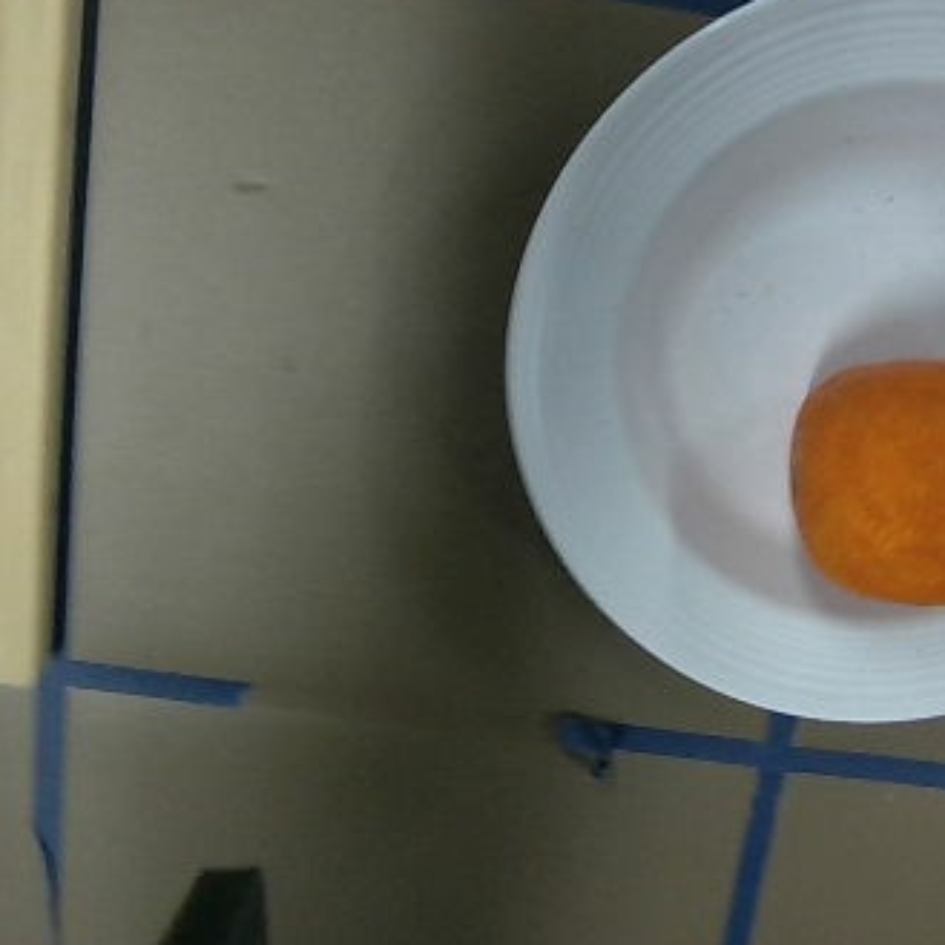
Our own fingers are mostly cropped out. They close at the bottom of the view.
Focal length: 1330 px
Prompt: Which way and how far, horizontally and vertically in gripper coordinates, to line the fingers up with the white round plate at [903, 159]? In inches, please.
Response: It's 3 inches to the right and 4 inches up in the gripper's frame.

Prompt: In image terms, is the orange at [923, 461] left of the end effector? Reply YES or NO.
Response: NO

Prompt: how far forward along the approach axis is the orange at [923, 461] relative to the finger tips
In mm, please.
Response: Close to 207 millimeters.

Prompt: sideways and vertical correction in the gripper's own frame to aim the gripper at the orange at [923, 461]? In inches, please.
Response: In the end effector's frame, pointing the fingers straight at the orange at [923, 461] calls for a shift of 3 inches to the right and 1 inch up.

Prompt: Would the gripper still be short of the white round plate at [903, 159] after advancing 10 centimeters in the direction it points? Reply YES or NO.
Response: YES

